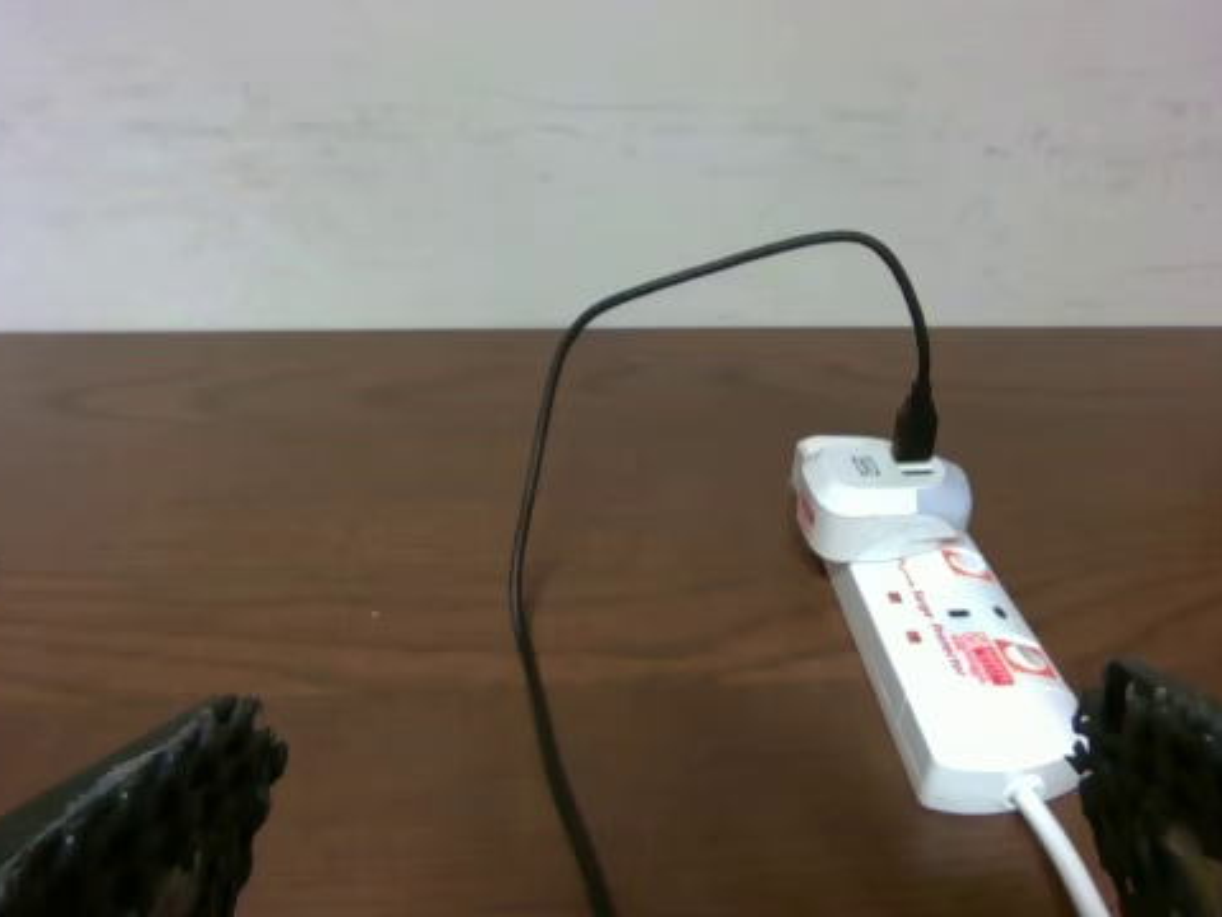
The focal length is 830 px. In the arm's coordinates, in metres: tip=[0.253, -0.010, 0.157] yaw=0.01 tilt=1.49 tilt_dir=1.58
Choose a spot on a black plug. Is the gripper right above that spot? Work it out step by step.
Black plug: pixel (920, 419)
Where the gripper would land: below the image
Gap right in the image ≈ 0.110 m
Gap up in the image ≈ 0.242 m
Image right, in the arm's axes = (cos(yaw), sin(yaw)) = (cos(0.01), sin(0.01)) = (1.000, 0.010)
Image up, in the arm's axes = (-sin(yaw), cos(yaw)) = (-0.010, 1.000)
Move = gap right × image right + gap up × image up = 0.110 × (1.000, 0.010) + 0.242 × (-0.010, 1.000) = (0.108, 0.243) m
Goal = tip + move = (0.253, -0.010) + (0.108, 0.243) = (0.361, 0.233) m
Distance to move = √(0.108² + 0.243²) = 0.266 m
Lined up (within 0.02 m)? 0.266 ≥ 0.02, so no
